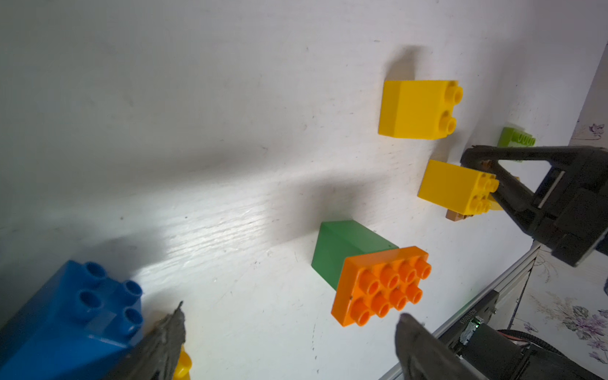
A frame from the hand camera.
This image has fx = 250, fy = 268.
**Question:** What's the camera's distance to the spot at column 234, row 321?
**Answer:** 5.8 inches

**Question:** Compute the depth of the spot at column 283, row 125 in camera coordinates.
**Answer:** 4.9 inches

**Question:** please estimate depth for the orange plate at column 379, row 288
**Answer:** 4.9 inches

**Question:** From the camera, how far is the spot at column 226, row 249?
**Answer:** 5.0 inches

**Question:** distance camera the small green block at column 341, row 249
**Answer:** 5.9 inches

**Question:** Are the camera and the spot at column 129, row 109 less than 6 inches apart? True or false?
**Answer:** true

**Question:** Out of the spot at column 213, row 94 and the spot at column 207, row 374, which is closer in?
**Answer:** the spot at column 213, row 94

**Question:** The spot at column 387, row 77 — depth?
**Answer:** 6.1 inches

